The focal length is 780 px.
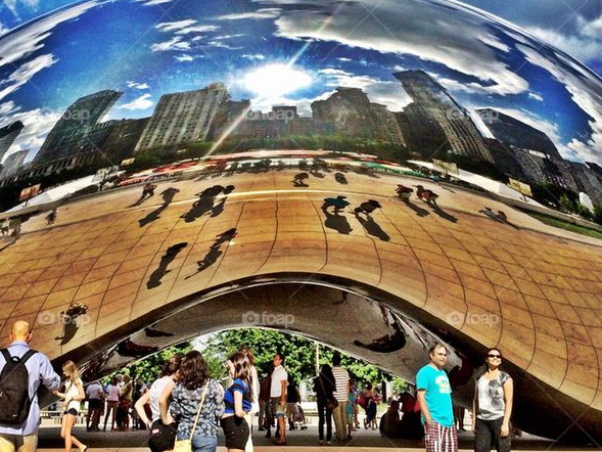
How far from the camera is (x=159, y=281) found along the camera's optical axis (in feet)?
20.5

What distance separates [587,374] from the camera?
7.25 metres

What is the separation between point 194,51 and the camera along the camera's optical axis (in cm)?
615

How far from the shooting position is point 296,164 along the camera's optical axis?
6.08m

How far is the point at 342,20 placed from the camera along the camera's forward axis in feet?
21.6

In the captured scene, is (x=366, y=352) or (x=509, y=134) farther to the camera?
(x=366, y=352)

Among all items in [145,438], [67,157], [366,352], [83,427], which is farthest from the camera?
[83,427]

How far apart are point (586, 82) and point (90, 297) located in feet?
16.4

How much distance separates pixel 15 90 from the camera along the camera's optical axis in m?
6.24

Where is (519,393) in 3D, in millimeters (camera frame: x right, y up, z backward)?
(1984, -1514, -7385)

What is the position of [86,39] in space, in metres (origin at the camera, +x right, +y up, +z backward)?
(-1.81, 1.58, -6.43)

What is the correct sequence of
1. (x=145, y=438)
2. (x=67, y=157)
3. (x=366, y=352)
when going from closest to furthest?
1. (x=67, y=157)
2. (x=366, y=352)
3. (x=145, y=438)

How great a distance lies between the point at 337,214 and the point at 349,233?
20 centimetres

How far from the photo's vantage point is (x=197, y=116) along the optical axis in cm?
596

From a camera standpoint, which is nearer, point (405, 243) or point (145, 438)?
point (405, 243)

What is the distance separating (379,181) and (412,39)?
134 centimetres

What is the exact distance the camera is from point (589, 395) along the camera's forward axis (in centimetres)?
751

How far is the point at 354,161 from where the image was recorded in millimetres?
6139

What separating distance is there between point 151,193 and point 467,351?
10.8 feet

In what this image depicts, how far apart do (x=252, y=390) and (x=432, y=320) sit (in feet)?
12.8

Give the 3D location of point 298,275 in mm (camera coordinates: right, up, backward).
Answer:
(-20, -409, -6540)

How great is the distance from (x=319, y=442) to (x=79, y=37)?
8.75m

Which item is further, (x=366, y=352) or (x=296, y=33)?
(x=366, y=352)
